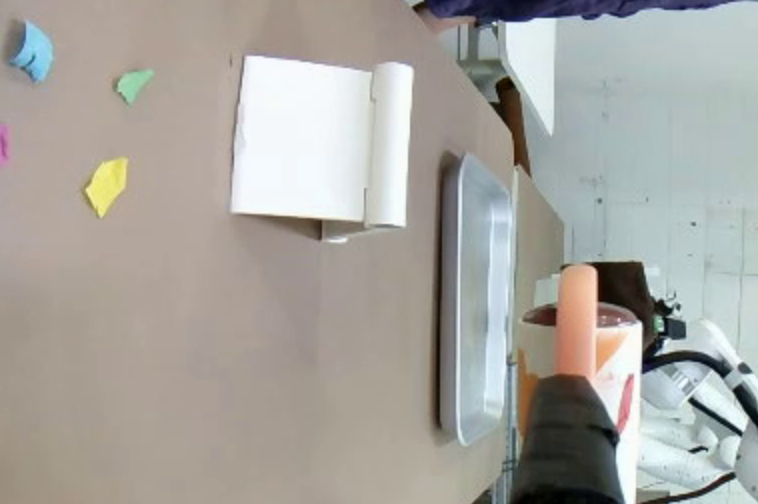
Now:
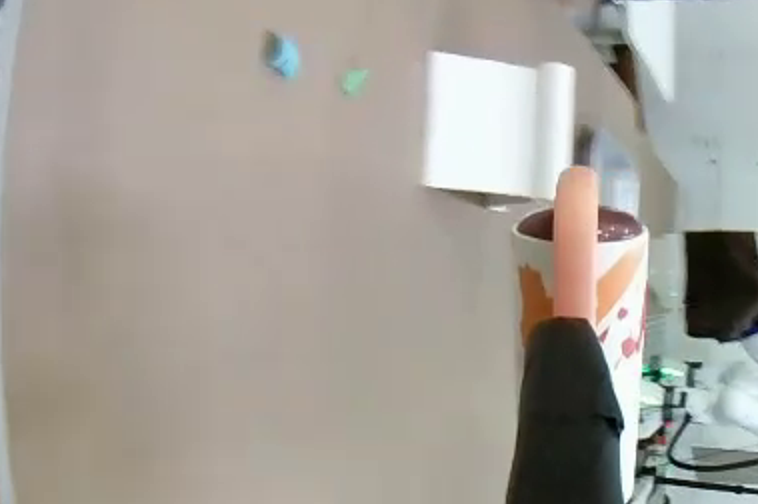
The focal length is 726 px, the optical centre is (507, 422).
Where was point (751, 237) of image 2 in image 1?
[634, 268]
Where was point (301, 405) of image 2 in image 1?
[66, 489]
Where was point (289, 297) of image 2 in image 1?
[41, 354]
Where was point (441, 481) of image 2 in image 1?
out of view
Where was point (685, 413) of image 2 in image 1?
hidden
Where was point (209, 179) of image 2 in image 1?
out of view
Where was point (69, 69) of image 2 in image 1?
out of view
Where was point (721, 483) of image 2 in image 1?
out of view
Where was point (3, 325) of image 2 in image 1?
out of view
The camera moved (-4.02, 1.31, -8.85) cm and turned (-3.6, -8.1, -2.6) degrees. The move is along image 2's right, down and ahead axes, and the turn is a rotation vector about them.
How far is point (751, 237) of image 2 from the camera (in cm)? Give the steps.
Match in image 1: (634, 268)
Lens distortion: too large to triangulate
Depth ≈ 102.4 cm
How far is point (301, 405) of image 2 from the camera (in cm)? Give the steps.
Match in image 1: (66, 489)
Lens distortion: too large to triangulate
Depth ≈ 39.9 cm
